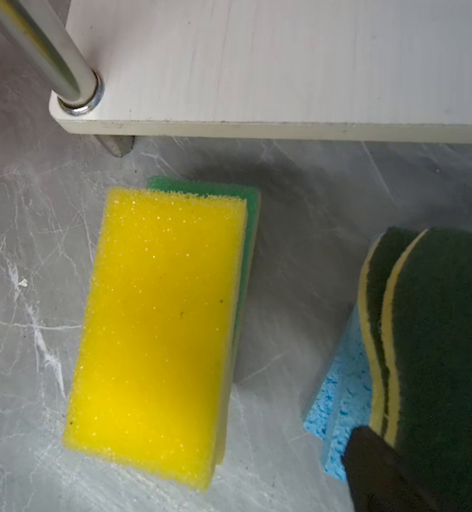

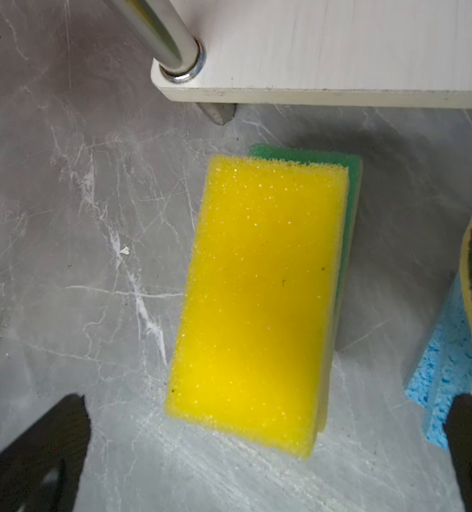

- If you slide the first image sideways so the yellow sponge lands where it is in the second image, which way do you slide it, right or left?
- right
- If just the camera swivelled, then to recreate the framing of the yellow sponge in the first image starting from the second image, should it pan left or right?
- right
